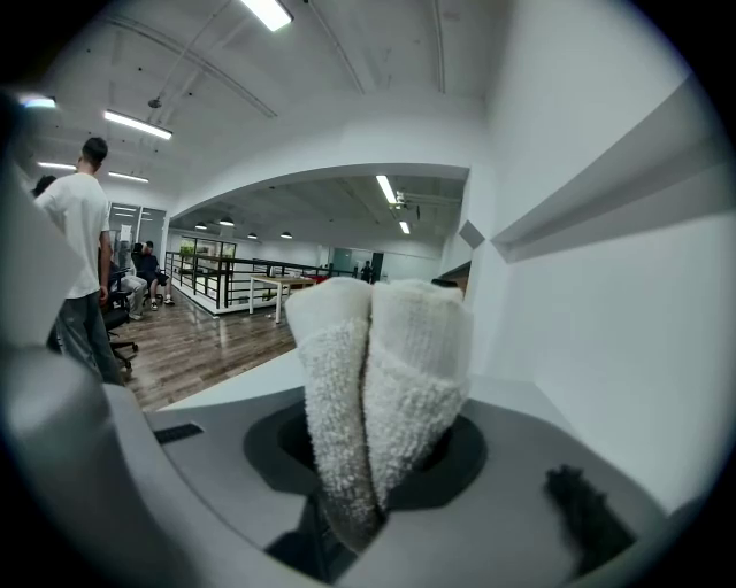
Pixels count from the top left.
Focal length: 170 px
### I'm trying to figure out if the point at column 240, row 163 or the point at column 305, row 248 is closer to the camera. Which? Reply in plain English.
The point at column 240, row 163, by the look of it.

### Which one's nearer, the point at column 429, row 238 or the point at column 407, row 161? Tell me briefly.
Should be the point at column 407, row 161.

### which one closer to camera, the point at column 289, row 229 or the point at column 453, row 191? Answer in a sentence.
The closer one is the point at column 453, row 191.

### Please report the distance between the lens and the point at column 317, row 229. Tell me briefly.
Roughly 5.11 metres from the viewpoint.

### How far does the point at column 289, row 229 sit from the point at column 240, row 163? Answer in a sentence.
It comes to 2.96 metres.

